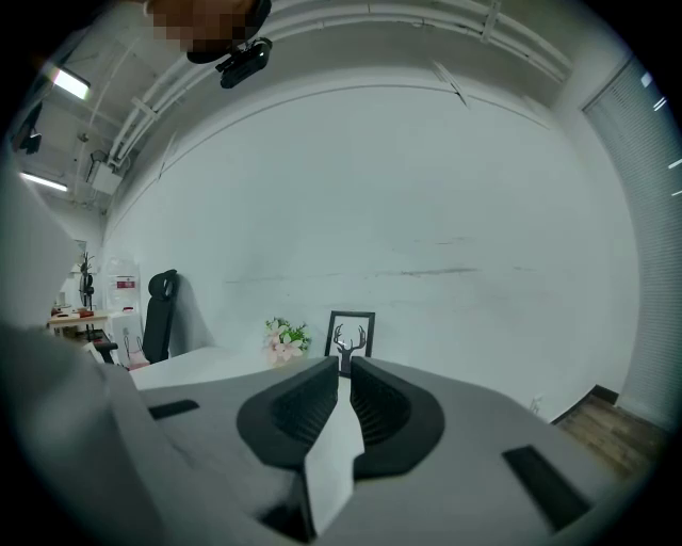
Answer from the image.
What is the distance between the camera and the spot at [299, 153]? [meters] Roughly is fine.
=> Maybe 0.62 meters.
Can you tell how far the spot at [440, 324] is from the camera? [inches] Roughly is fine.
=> About 19 inches from the camera.
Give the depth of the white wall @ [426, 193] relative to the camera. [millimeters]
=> Its depth is about 531 millimeters.
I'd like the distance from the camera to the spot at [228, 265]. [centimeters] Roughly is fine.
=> It's about 64 centimeters away.
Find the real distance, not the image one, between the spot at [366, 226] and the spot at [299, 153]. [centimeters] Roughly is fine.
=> About 49 centimeters, straight-line.
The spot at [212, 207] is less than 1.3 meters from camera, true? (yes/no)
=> Yes.
